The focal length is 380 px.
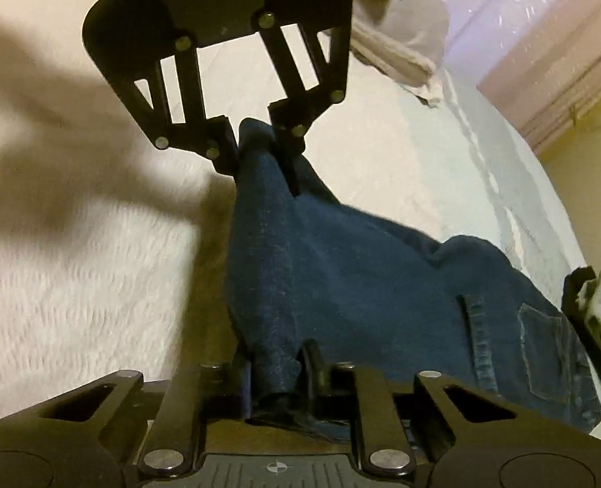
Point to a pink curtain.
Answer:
(561, 3)

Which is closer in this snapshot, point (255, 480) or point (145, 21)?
point (255, 480)

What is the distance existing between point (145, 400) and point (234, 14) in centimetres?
15.4

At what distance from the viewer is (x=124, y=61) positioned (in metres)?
0.143

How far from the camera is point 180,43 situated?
14.6cm

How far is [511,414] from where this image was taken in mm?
65

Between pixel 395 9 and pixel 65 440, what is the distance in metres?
0.827

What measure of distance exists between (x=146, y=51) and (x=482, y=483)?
7.26 inches

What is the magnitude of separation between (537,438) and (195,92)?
0.185 meters

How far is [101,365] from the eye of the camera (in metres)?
0.149

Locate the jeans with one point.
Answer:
(355, 271)

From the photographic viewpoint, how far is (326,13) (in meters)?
0.148

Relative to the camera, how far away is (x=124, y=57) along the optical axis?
0.465 feet

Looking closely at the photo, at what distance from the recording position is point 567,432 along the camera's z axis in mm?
54

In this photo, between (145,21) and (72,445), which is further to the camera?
(145,21)

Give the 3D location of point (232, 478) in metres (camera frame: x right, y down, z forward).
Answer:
(-0.010, 0.036, 0.050)

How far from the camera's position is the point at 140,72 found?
0.149m

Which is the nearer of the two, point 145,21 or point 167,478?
point 167,478

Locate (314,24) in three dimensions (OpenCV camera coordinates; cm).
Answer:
(0.8, -9.9, 15.2)
